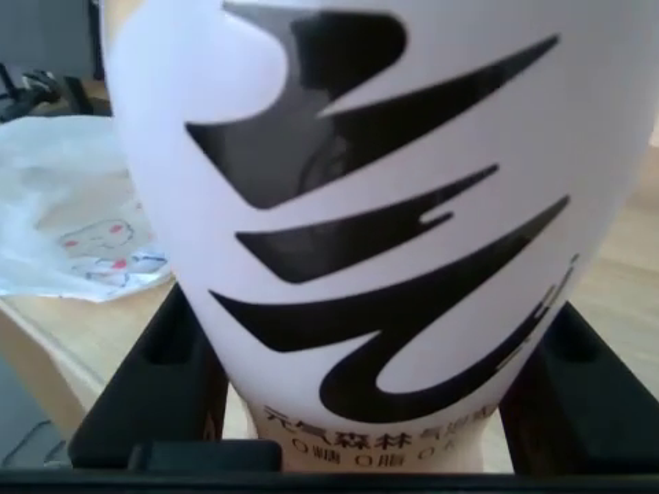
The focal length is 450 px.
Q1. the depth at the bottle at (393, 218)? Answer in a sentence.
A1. The bottle at (393, 218) lies at roughly 54 mm from the camera.

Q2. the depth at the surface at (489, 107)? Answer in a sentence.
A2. The surface at (489, 107) lies at roughly 48 mm from the camera.

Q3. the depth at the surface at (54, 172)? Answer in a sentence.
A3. The surface at (54, 172) lies at roughly 495 mm from the camera.

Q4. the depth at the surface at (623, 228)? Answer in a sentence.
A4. The surface at (623, 228) lies at roughly 367 mm from the camera.

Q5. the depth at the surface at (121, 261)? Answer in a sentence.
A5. The surface at (121, 261) lies at roughly 365 mm from the camera.

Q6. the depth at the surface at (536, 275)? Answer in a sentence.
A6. The surface at (536, 275) lies at roughly 63 mm from the camera.

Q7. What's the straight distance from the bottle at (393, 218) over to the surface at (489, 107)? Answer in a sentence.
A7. From the bottle at (393, 218) to the surface at (489, 107) it is 16 mm.

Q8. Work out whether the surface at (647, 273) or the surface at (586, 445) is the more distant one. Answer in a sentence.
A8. Of the surface at (647, 273) and the surface at (586, 445), the one farther from the camera is the surface at (647, 273).

